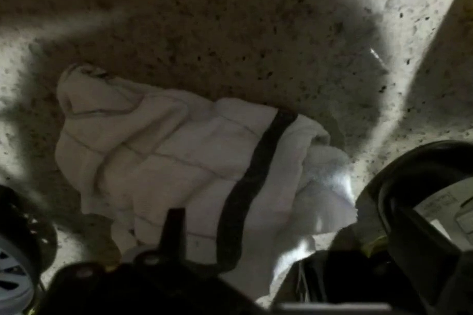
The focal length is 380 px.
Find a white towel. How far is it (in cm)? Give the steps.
Position in the image: (232, 159)
Edge pixels: (56, 154), (349, 223)
Apparent size = √((349 - 56)² + (223 - 154)²) = 301 px
True size ≈ 16.3 cm
Distance = focal length × true size / apparent size = 380 × 16.3 / 301 = 20.6 cm
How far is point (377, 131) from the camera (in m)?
0.247
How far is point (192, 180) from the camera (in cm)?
19.3
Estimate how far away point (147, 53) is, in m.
0.207
